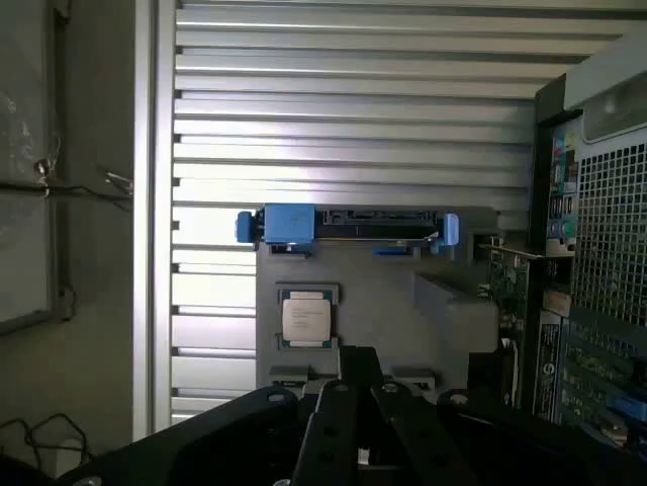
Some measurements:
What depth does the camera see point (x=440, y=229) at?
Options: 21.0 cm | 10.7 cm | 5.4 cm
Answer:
21.0 cm
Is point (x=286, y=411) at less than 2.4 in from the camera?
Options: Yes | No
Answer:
No
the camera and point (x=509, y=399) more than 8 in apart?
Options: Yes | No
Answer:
Yes
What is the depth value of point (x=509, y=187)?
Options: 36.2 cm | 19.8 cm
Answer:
36.2 cm
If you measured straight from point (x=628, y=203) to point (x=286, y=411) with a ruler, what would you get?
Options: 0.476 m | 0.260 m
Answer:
0.260 m
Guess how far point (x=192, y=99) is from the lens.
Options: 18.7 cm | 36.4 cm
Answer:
36.4 cm
